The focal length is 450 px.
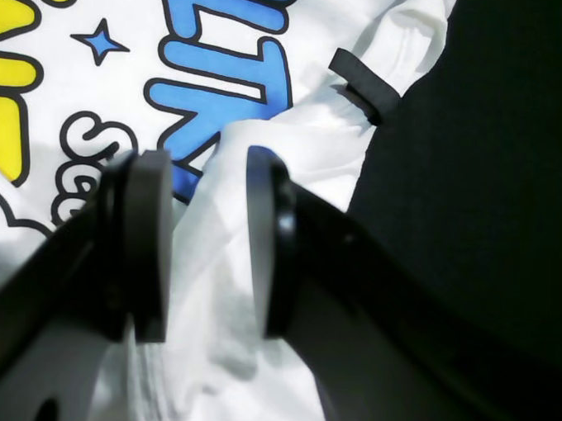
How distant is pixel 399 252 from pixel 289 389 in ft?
0.355

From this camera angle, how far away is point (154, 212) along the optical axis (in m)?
0.085

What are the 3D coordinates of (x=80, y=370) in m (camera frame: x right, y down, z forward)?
(-0.036, 0.029, 0.077)

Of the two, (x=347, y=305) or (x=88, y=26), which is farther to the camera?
(x=88, y=26)

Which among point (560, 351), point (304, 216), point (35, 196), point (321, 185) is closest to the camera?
point (304, 216)

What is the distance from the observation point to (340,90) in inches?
8.93

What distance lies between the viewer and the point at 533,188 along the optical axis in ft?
1.149

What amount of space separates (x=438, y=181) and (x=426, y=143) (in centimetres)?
2.5

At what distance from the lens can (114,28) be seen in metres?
0.201

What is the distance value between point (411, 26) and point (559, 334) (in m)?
0.223

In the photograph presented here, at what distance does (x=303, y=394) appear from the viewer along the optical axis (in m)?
0.215

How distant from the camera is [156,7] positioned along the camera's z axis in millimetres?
216

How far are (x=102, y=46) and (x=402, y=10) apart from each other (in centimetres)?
16.1

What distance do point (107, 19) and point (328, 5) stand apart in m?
0.128

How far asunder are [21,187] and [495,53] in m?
0.346

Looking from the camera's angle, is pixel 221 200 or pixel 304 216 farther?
pixel 221 200

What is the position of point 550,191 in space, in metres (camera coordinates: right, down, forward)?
(0.189, -0.015, 0.359)

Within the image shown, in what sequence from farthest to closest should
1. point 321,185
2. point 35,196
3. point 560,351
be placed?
point 560,351, point 321,185, point 35,196

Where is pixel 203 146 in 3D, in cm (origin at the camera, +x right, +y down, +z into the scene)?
(-3.7, -3.1, 21.2)

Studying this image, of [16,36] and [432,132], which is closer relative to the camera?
[16,36]

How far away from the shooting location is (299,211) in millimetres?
90

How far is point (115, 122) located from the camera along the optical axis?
19.2cm

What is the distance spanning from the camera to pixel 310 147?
0.217m
